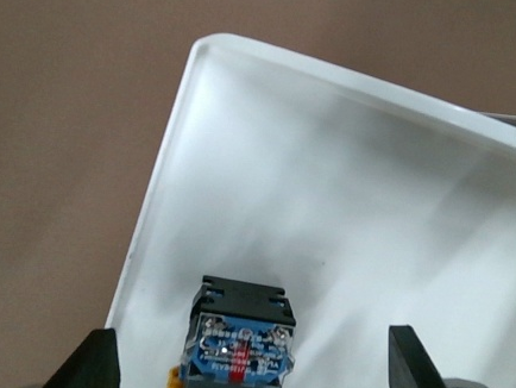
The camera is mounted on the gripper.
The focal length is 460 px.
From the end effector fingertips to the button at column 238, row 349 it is 1.4 cm.
